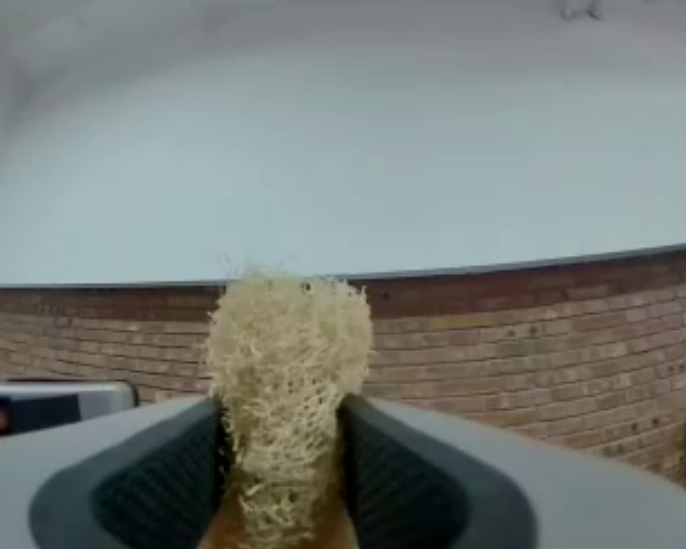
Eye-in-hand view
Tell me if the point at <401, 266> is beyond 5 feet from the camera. No.
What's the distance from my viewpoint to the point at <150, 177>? 4.6 feet.
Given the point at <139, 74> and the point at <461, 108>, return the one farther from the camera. The point at <139, 74>.
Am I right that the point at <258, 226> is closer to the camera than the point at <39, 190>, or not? Yes.
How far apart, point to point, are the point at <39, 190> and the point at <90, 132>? 1.6 feet.
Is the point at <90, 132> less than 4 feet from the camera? No.
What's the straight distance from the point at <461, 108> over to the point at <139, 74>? 6.3 feet.
